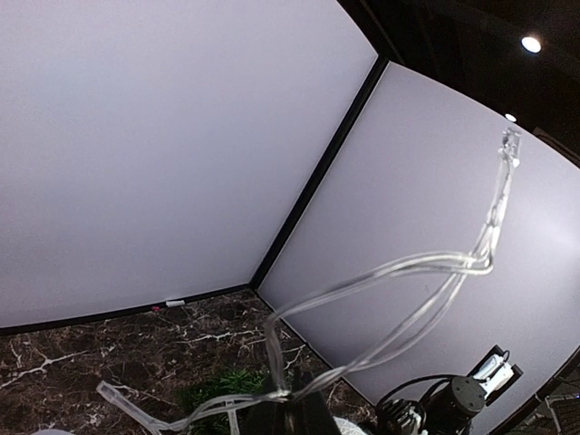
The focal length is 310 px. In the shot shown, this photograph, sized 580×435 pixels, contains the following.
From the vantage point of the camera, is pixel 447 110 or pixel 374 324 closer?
pixel 447 110

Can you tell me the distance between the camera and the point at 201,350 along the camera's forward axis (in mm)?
759

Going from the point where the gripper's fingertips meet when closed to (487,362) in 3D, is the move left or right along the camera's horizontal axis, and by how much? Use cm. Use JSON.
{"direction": "right", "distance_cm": 39.8}

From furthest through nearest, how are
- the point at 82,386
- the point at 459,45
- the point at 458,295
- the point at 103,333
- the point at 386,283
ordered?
the point at 459,45
the point at 386,283
the point at 458,295
the point at 103,333
the point at 82,386

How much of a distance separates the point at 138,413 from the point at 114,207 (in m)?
0.432

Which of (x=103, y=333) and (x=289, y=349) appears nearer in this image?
(x=103, y=333)

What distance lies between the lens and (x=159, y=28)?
0.427m

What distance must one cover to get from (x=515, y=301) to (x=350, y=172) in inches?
25.66

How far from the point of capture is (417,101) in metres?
0.853

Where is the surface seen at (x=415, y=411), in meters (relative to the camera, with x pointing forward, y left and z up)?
(0.239, -0.127, -0.185)

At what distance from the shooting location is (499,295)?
2.316 ft

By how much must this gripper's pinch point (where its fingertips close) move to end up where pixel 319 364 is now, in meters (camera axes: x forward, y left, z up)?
(0.835, -0.118, -0.418)

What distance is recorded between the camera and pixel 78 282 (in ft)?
1.950

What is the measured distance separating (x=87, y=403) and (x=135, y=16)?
71.3cm

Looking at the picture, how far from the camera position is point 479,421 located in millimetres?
692

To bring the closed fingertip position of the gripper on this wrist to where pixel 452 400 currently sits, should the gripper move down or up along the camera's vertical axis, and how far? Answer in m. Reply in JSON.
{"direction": "down", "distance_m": 0.155}

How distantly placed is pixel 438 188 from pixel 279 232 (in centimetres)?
56.4

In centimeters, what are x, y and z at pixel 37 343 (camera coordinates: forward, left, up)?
(49.6, 53.6, -27.2)

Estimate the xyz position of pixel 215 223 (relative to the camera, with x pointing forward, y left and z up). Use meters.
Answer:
(0.836, 0.183, -0.013)

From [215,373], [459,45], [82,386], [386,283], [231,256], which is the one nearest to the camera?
[82,386]

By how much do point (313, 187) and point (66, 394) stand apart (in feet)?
3.053

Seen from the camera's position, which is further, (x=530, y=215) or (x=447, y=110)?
(x=447, y=110)

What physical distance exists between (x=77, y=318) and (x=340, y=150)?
3.040 feet

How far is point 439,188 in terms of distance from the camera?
2.698 feet

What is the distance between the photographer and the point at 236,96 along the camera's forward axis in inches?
25.17

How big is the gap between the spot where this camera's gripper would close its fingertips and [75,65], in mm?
511

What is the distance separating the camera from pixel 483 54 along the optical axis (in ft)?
8.003
